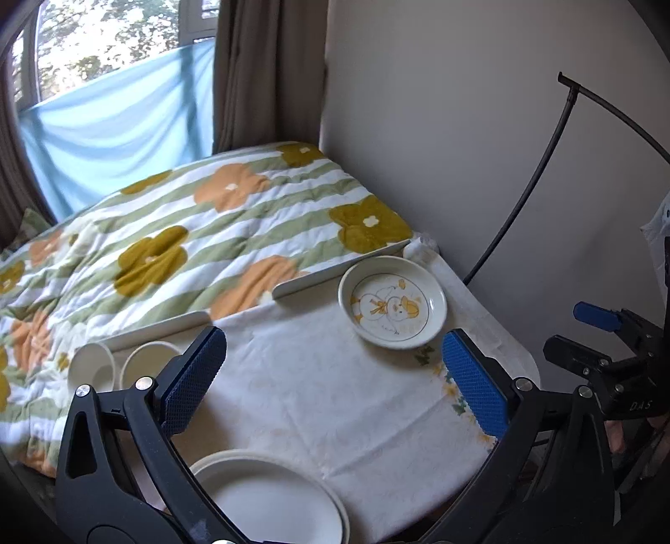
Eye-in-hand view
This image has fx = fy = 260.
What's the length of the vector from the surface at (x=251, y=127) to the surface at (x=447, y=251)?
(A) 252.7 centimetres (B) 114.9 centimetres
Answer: (B) 114.9 centimetres
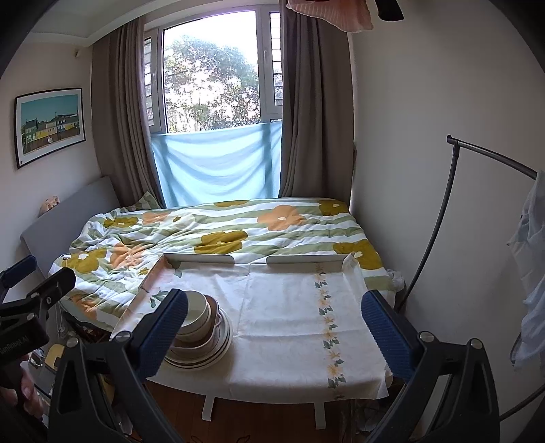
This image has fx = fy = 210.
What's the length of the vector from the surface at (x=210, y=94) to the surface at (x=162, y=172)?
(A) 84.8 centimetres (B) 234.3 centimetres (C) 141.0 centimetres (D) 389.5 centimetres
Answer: (A) 84.8 centimetres
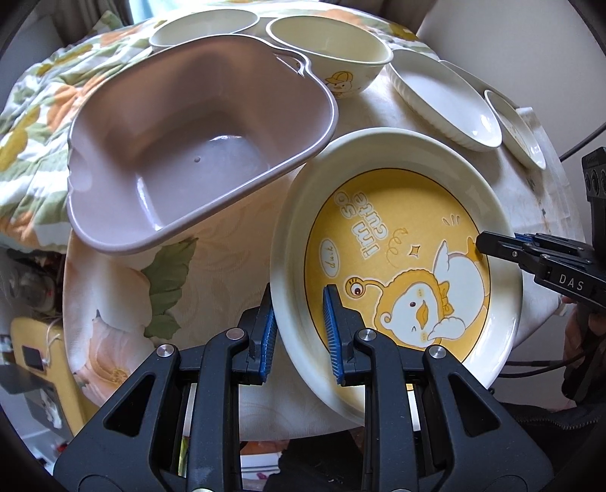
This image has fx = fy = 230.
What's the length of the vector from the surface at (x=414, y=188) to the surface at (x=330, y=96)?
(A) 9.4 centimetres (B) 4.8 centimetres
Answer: (A) 9.4 centimetres
